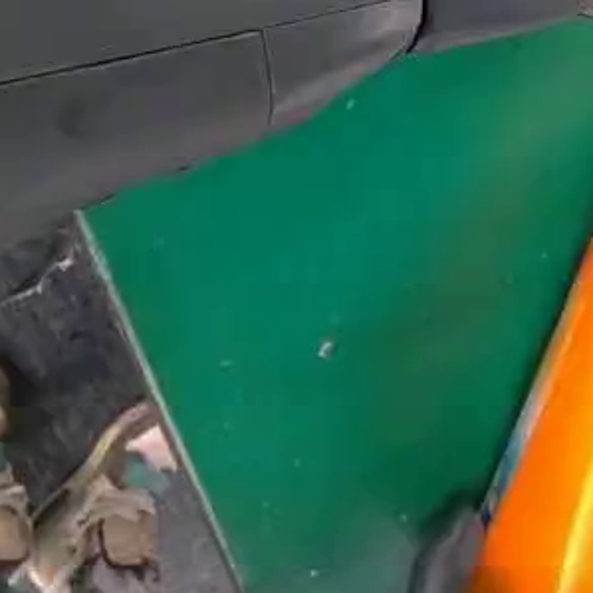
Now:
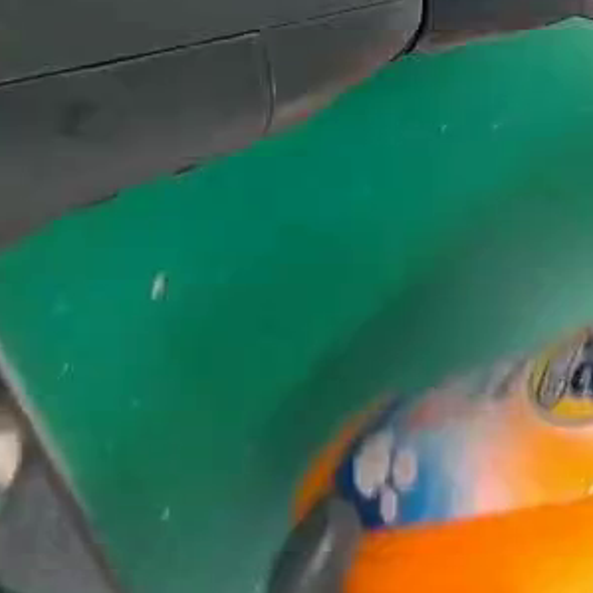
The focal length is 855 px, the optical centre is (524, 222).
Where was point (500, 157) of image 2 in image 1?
out of view
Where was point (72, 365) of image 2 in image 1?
[234, 421]
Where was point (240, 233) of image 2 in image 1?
[414, 293]
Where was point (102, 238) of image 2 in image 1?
[275, 295]
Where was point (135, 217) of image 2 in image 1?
[310, 274]
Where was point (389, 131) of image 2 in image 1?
[579, 192]
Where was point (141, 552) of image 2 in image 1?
out of view
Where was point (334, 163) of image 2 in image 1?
[517, 224]
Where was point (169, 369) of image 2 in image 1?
[329, 430]
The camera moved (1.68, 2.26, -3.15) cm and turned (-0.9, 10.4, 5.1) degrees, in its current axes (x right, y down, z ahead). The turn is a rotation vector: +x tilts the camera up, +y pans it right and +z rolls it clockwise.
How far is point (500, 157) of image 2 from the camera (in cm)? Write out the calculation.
Match in image 1: out of view, so can't triangulate
Estimated depth: about 42.8 cm
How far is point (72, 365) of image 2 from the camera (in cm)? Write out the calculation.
Match in image 1: (234, 421)
Lens distortion: small
With the camera's turn undone = (234, 421) rotated by (0.9, -10.4, -5.1) degrees = (70, 457)
Shift in y = 457 - 365 = 92 px
Pixels from centre = 457 - 222 = 235 px
Depth = (focal length * move down - pixels from centre * move ahead) / shift = (855 * 2.26 - 235 * (-3.15)) / 92 = (1932.3 - (-740.25)) / 92 = 2672.55 / 92 = 29.0 cm
